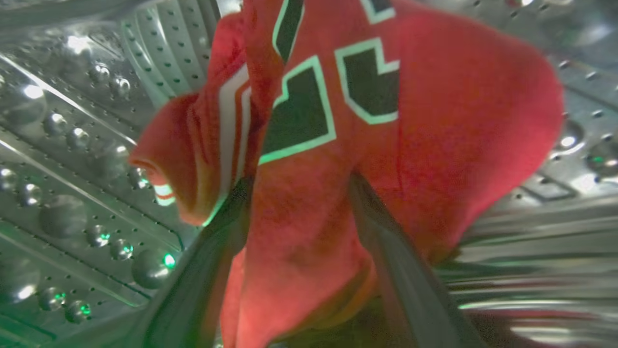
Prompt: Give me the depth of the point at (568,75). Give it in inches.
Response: 6.8 in

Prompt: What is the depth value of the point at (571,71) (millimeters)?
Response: 171 mm

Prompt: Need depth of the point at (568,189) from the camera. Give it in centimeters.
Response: 19.5 cm

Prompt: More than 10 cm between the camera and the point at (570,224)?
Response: yes

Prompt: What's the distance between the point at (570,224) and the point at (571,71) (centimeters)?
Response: 12.6 cm

